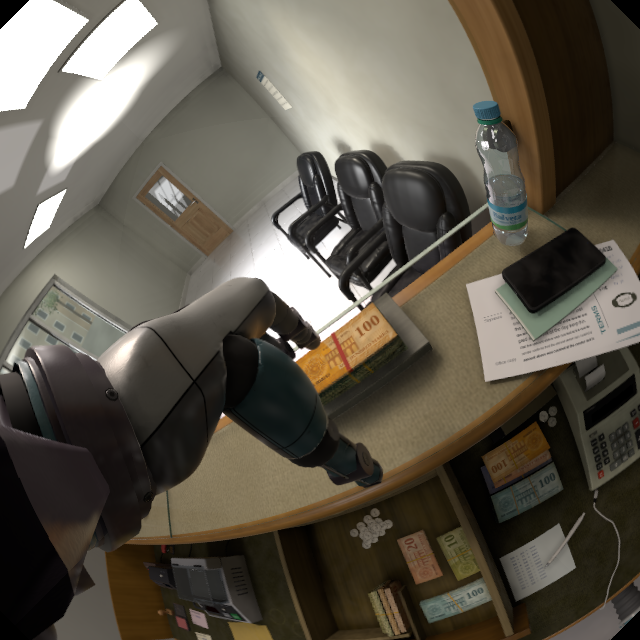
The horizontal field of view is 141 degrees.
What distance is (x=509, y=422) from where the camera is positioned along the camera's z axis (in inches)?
16.27

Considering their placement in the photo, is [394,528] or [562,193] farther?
[394,528]

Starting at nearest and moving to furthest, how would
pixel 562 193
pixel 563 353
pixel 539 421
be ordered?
pixel 563 353 < pixel 562 193 < pixel 539 421

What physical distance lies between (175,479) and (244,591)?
926 mm

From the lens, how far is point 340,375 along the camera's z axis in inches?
12.51

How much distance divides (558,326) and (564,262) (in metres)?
0.09

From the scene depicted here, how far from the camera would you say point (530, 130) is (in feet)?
0.67

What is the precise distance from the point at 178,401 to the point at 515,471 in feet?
1.98

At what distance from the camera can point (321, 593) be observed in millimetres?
407

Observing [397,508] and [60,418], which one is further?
[397,508]

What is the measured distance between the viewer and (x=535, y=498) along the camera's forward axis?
0.986 feet

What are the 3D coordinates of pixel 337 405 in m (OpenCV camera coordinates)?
(0.024, 0.115, 0.338)

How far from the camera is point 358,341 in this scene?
32.9 cm

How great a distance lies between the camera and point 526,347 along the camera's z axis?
24.5 centimetres

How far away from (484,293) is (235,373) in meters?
0.35

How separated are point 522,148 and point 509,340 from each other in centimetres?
28.8

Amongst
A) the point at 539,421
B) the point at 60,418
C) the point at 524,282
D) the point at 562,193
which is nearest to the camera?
the point at 60,418

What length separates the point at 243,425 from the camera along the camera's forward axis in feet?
0.32

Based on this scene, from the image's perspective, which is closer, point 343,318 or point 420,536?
point 420,536

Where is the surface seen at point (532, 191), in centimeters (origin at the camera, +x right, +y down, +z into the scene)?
(34.7, -21.0, 28.8)

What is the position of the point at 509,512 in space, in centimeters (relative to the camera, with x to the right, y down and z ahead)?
(37.8, 38.4, 31.9)

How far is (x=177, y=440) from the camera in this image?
6.1 cm

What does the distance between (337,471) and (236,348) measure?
9.1 centimetres
